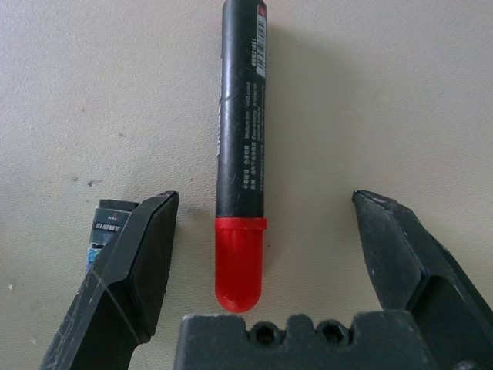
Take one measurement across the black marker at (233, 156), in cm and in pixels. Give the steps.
True size ≈ 1.6 cm
Edges: (217, 156), (264, 156)
Apparent size = 264 - 217 = 47 px
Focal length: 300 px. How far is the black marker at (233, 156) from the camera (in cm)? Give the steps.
Depth = focal length × true size / apparent size = 300 × 1.6 / 47 = 10.2 cm
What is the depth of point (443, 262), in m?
0.076
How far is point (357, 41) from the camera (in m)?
0.124
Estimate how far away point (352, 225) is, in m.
0.112
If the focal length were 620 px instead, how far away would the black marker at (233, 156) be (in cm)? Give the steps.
Depth = focal length × true size / apparent size = 620 × 1.6 / 47 = 21.1 cm
